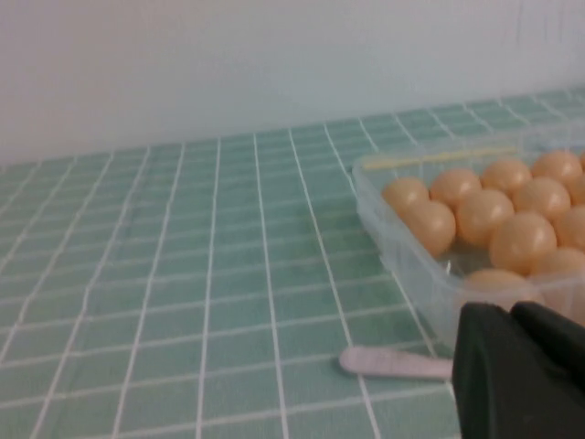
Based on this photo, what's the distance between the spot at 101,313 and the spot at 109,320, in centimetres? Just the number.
1.5
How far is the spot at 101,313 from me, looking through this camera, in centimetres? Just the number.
43.4
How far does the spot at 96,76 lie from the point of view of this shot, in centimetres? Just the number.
74.7
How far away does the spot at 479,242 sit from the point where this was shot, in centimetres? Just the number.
42.0
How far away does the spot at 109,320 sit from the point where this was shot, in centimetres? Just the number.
42.3
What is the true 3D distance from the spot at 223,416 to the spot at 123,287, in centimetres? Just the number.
18.3
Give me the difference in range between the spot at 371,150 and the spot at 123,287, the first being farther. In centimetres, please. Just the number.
21.8
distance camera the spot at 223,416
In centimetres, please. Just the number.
32.2
